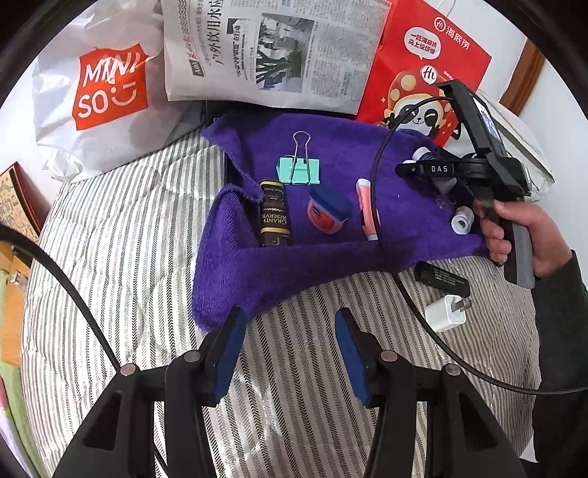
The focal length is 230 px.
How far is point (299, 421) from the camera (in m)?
0.118
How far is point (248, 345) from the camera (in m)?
0.141
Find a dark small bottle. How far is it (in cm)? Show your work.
Pixel: (274, 215)
Edges: (259, 213), (288, 212)
Size in the image = √((288 − 259)² + (213 − 212)²) = 29 px
Real size ≈ 2.4 cm
Depth = focal length × real size / size in the image = 230 × 2.4 / 29 = 19.0 cm
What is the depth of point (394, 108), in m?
0.265
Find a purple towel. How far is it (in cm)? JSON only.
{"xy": [331, 265], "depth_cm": 15.4}
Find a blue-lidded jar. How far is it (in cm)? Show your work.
Pixel: (329, 210)
Edges: (309, 200), (347, 220)
Size in the image = √((347 − 309)² + (220 − 200)²) = 43 px
Real size ≈ 3.5 cm
Depth = focal length × real size / size in the image = 230 × 3.5 / 43 = 18.7 cm
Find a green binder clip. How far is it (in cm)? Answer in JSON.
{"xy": [300, 169], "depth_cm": 21.4}
